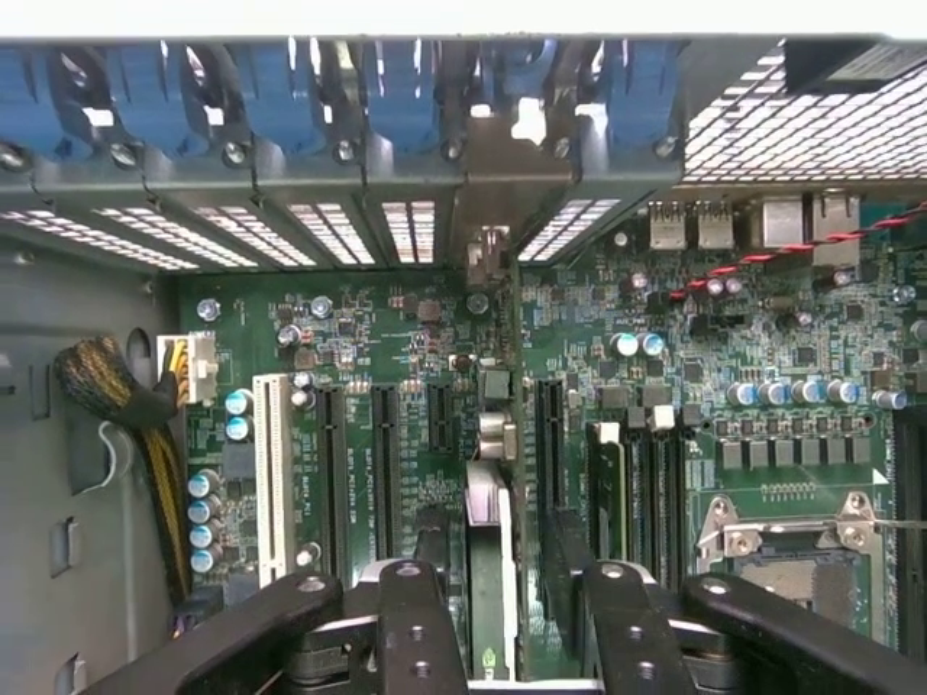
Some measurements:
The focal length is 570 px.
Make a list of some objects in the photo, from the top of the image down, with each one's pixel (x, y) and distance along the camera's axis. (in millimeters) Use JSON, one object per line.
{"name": "blue plastic clip", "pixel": [639, 78], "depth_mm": 93}
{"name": "blue plastic clip", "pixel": [155, 94], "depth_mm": 91}
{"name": "blue plastic clip", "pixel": [283, 103], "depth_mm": 93}
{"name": "blue plastic clip", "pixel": [403, 109], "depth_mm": 95}
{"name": "blue plastic clip", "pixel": [39, 112], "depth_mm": 91}
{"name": "black cable bundle", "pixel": [94, 374], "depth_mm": 143}
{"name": "silver capacitor", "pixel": [839, 391], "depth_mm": 216}
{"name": "silver capacitor", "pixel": [801, 391], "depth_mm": 215}
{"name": "silver capacitor", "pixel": [740, 394], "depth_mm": 213}
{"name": "silver capacitor", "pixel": [775, 394], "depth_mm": 214}
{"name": "black expansion slot", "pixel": [438, 396], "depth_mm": 207}
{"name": "silver capacitor", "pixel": [884, 398], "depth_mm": 220}
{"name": "black expansion slot", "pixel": [386, 401], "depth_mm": 204}
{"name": "green motherboard", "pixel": [733, 429], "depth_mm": 221}
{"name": "black expansion slot", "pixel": [549, 437], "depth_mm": 209}
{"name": "black expansion slot", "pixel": [333, 461], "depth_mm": 211}
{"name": "silver capacitor", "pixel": [204, 482], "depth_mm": 204}
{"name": "silver capacitor", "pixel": [200, 511], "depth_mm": 204}
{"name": "white PCI slot", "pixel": [277, 553], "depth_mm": 198}
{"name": "silver capacitor", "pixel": [202, 561], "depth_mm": 203}

